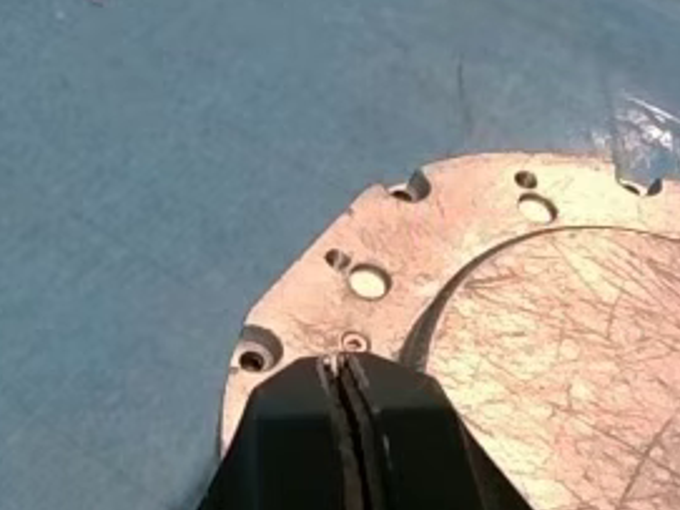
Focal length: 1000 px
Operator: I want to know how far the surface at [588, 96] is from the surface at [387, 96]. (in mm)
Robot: Approx. 46 millimetres.
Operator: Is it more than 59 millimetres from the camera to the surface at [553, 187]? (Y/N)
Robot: Y.
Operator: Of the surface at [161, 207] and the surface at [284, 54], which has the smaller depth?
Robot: The surface at [161, 207].
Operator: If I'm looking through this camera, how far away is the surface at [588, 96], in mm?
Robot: Approx. 217 millimetres.
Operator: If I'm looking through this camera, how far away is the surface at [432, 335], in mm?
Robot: Approx. 110 millimetres.
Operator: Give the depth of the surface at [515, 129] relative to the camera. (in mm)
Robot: Approx. 205 millimetres.
